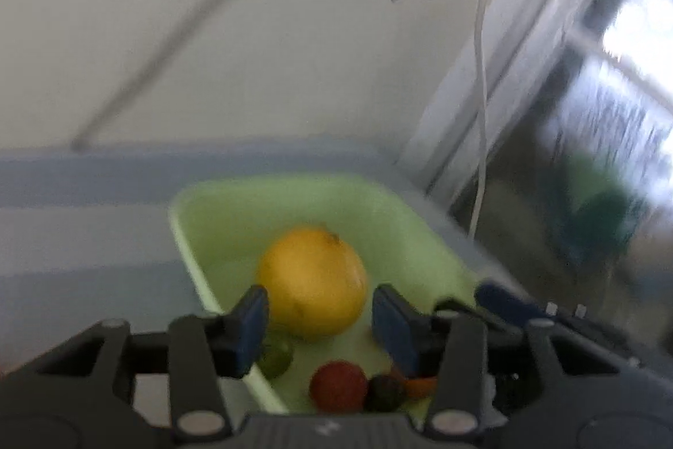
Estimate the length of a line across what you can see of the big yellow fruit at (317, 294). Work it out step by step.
Real span ≈ 6.1 cm
Edges: (294, 229), (331, 334)
Span in the image = √((331 − 294)² + (334 − 229)²) = 111 px
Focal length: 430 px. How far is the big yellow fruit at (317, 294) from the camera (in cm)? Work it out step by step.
Depth = focal length × real span ÷ span in the image = 430 × 6.1 ÷ 111 = 23.6 cm
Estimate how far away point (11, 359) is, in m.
0.154
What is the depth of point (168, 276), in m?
0.245
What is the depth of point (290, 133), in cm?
44.4
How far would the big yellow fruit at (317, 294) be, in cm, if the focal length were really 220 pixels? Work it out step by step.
Depth = focal length × real span ÷ span in the image = 220 × 6.1 ÷ 111 = 12.1 cm
